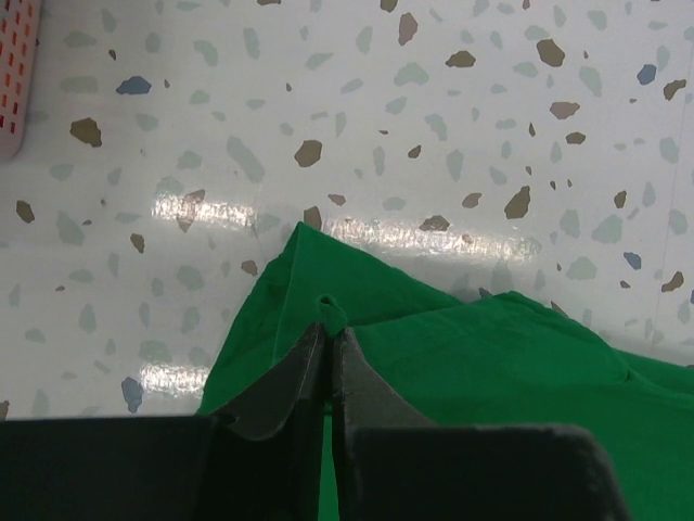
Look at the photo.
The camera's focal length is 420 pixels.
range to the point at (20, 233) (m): 0.245
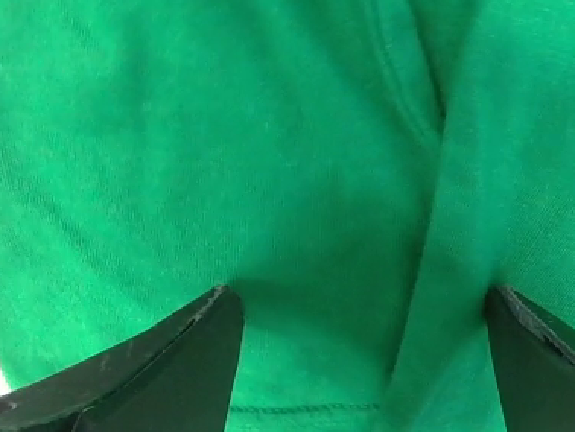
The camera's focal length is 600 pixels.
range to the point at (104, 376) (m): 0.092
